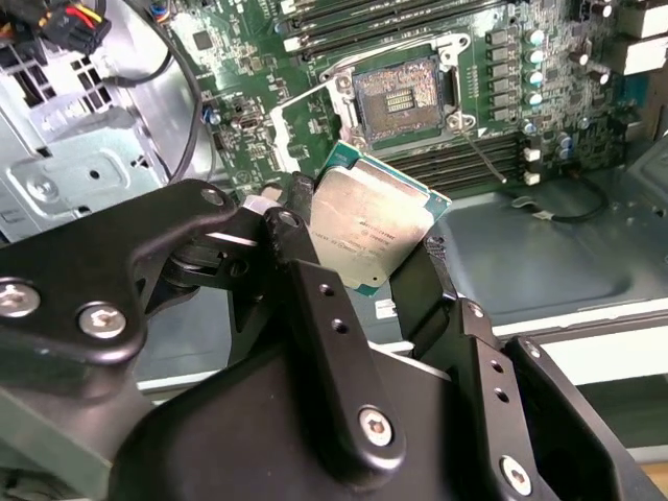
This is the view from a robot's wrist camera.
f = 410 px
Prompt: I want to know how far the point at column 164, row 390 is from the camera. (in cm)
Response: 25.5 centimetres

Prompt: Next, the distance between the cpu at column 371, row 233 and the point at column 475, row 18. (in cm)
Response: 20.1 centimetres

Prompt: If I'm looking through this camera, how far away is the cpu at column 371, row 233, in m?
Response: 0.147 metres

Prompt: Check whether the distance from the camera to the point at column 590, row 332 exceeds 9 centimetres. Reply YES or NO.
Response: YES

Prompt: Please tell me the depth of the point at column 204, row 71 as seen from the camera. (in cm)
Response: 28.7 centimetres

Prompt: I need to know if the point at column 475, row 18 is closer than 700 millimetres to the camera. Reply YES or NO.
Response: YES

